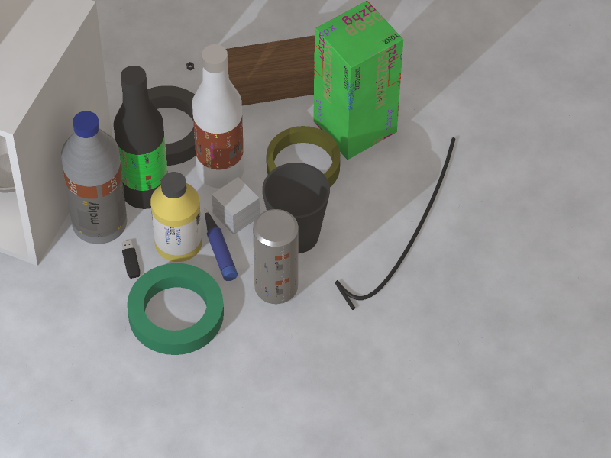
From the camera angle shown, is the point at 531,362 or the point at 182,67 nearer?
the point at 531,362

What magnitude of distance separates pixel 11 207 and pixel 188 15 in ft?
1.256

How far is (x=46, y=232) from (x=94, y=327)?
136mm

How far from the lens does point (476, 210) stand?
8.406ft

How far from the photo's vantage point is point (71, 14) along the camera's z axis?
7.831 ft

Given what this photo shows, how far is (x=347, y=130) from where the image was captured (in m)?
2.556

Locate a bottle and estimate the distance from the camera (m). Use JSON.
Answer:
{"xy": [218, 122], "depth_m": 2.465}

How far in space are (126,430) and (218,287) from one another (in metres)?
0.212

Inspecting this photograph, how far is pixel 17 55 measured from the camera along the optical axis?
2.352 metres

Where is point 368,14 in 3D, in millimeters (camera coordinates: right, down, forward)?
(77, -261, 2494)

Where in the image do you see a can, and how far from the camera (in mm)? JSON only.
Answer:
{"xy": [276, 256], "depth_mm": 2390}

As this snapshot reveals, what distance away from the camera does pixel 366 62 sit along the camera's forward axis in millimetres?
2460

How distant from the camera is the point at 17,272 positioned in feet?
8.225

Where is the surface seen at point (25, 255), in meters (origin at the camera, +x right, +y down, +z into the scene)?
(-0.343, 0.032, 2.508)

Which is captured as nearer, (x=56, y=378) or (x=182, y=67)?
(x=56, y=378)

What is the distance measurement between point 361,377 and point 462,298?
6.55 inches

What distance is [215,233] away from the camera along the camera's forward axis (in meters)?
2.518

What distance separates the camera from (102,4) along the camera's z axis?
274.7 cm
